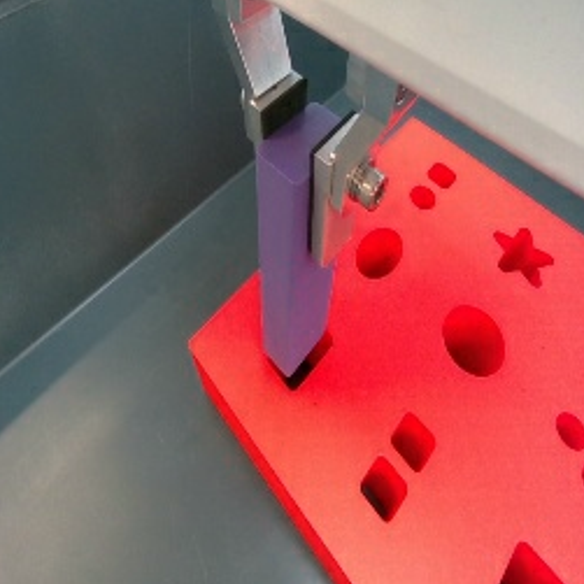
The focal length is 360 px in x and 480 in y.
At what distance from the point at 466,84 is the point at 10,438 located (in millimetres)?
293

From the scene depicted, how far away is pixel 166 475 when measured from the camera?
0.225 meters

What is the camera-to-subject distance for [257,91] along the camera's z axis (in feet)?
0.393

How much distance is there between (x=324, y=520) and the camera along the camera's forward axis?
0.560 feet

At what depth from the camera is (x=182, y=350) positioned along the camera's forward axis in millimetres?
263

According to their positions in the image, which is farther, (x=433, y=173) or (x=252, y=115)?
(x=433, y=173)

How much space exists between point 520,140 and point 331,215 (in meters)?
0.067

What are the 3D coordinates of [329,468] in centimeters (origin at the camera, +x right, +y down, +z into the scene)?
(1.8, 6.6, 18.0)

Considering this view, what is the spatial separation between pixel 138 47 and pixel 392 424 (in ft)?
0.813

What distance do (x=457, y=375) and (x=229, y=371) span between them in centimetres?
12.7

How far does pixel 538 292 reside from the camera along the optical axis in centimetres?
22.6

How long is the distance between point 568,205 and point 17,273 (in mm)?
444

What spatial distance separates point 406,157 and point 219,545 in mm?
239

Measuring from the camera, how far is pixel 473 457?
0.183 metres

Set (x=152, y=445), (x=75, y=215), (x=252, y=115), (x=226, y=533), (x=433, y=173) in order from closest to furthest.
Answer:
1. (x=252, y=115)
2. (x=226, y=533)
3. (x=152, y=445)
4. (x=75, y=215)
5. (x=433, y=173)

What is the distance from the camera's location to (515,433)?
7.41 inches

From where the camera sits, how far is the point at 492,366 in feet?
0.709

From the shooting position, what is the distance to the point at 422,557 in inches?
6.45

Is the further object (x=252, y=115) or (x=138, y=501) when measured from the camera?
(x=138, y=501)

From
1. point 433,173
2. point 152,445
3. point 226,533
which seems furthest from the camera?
point 433,173

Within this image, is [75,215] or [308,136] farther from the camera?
[75,215]

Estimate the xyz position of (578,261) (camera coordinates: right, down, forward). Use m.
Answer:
(0.184, -0.015, 0.236)

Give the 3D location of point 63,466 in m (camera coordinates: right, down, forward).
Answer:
(-0.146, 0.084, 0.227)
